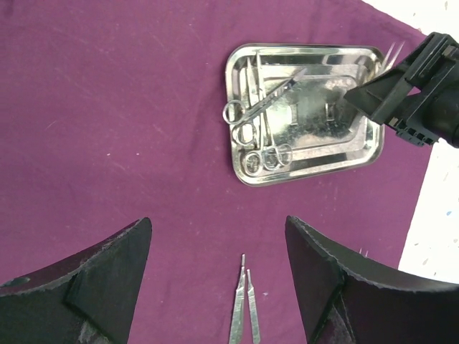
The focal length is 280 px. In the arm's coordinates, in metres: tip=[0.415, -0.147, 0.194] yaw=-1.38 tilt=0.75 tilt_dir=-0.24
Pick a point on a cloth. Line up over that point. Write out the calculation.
Cloth: at (115, 135)
Where the gripper would land: (165, 170)
Error right in the picture ≈ -0.050 m
Error up in the picture ≈ 0.038 m
Picture right, in the arm's axes = (cos(yaw), sin(yaw)) = (cos(-1.38), sin(-1.38)) = (0.190, -0.982)
Picture up, in the arm's axes = (-sin(yaw), cos(yaw)) = (0.982, 0.190)
Move = error right * picture right + error up * picture up = -0.050 * (0.190, -0.982) + 0.038 * (0.982, 0.190) = (0.028, 0.056) m
New position = tip + move = (0.415, -0.147) + (0.028, 0.056) = (0.443, -0.091) m
Distance to move = sqrt(0.028^2 + 0.056^2) = 0.063 m
Lined up before the move (within 0.02 m)? 0.063 >= 0.02, so no
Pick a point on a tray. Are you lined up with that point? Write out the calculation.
Tray: at (338, 68)
Where the gripper would land: (165, 170)
Error right in the picture ≈ 0.230 m
Error up in the picture ≈ 0.128 m
Picture right, in the arm's axes = (cos(yaw), sin(yaw)) = (cos(-1.38), sin(-1.38)) = (0.190, -0.982)
Picture up, in the arm's axes = (-sin(yaw), cos(yaw)) = (0.982, 0.190)
Move = error right * picture right + error up * picture up = 0.230 * (0.190, -0.982) + 0.128 * (0.982, 0.190) = (0.169, -0.202) m
New position = tip + move = (0.415, -0.147) + (0.169, -0.202) = (0.584, -0.349) m
Distance to move = sqrt(0.169^2 + (-0.202)^2) = 0.263 m
Lined up (within 0.02 m)? 0.263 >= 0.02, so no
